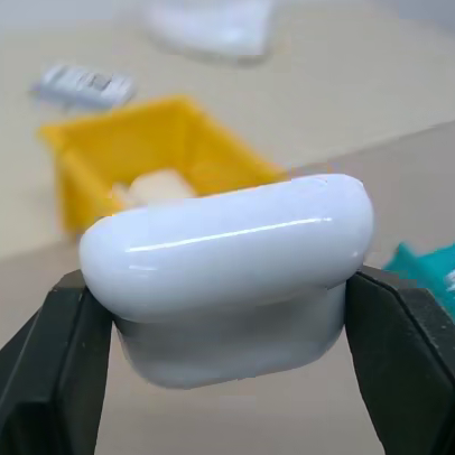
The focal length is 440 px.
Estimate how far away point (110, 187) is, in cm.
32.5
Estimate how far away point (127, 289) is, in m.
0.074
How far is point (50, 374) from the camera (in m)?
0.063
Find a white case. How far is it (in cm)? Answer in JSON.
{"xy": [229, 269], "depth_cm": 7.4}
